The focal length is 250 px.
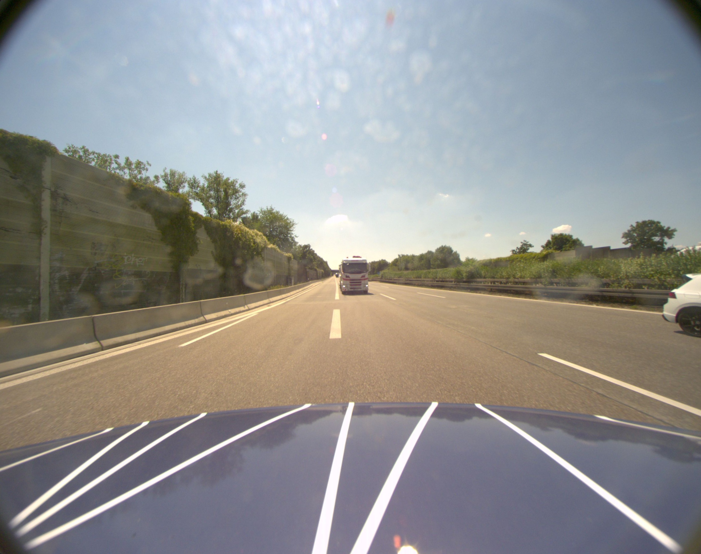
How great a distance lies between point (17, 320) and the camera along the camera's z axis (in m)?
5.85

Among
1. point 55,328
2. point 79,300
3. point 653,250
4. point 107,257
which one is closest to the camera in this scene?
point 55,328

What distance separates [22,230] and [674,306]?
1542 centimetres

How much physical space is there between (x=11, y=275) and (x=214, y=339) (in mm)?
4580

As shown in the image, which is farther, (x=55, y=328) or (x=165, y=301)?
(x=165, y=301)

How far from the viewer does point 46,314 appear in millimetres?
6308

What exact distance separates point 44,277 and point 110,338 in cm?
237

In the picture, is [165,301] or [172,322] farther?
[165,301]

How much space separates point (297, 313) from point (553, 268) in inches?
563

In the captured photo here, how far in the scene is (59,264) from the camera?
658 cm

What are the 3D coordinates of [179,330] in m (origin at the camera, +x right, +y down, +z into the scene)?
(-5.67, 1.68, 8.11)

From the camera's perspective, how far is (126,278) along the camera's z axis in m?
8.21

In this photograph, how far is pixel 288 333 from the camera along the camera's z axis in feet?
25.3

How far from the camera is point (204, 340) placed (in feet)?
23.5

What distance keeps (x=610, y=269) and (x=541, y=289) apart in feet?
11.0

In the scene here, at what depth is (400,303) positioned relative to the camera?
14.8 metres

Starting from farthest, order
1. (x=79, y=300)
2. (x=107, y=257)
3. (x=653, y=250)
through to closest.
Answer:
1. (x=653, y=250)
2. (x=107, y=257)
3. (x=79, y=300)

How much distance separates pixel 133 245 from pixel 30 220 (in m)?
2.41

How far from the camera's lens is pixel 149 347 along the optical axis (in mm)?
6576

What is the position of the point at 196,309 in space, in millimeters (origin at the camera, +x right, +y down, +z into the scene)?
(-5748, 1105, 9128)

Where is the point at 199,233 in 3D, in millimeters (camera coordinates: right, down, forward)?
(-7164, -2153, 11553)

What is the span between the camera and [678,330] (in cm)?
552
